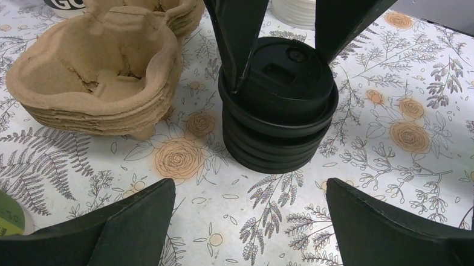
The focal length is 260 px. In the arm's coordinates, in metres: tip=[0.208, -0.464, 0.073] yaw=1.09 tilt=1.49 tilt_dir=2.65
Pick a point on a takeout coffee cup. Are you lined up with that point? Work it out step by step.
Takeout coffee cup: pixel (68, 11)
Going straight down, the gripper lands at: (245, 217)
Gap right in the image ≈ -0.222 m
Gap up in the image ≈ 0.245 m
Image right, in the arm's axes = (cos(yaw), sin(yaw)) = (cos(1.09), sin(1.09)) = (0.462, 0.887)
Image up, in the arm's axes = (-sin(yaw), cos(yaw)) = (-0.887, 0.462)
Move = gap right × image right + gap up × image up = -0.222 × (0.462, 0.887) + 0.245 × (-0.887, 0.462) = (-0.320, -0.084) m
Goal = tip + move = (0.208, -0.464) + (-0.320, -0.084) = (-0.112, -0.548) m
Distance to move = √((-0.320)² + (-0.084)²) = 0.331 m
Lined up (within 0.02 m)? 0.331 ≥ 0.02, so no
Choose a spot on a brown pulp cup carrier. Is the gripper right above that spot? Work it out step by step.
Brown pulp cup carrier: pixel (92, 79)
Going straight down, the gripper lands at: (245, 217)
Gap right in the image ≈ -0.138 m
Gap up in the image ≈ 0.109 m
Image right, in the arm's axes = (cos(yaw), sin(yaw)) = (cos(1.09), sin(1.09)) = (0.462, 0.887)
Image up, in the arm's axes = (-sin(yaw), cos(yaw)) = (-0.887, 0.462)
Move = gap right × image right + gap up × image up = -0.138 × (0.462, 0.887) + 0.109 × (-0.887, 0.462) = (-0.160, -0.072) m
Goal = tip + move = (0.208, -0.464) + (-0.160, -0.072) = (0.048, -0.536) m
Distance to move = √((-0.160)² + (-0.072)²) = 0.175 m
Lined up (within 0.02 m)? 0.175 ≥ 0.02, so no
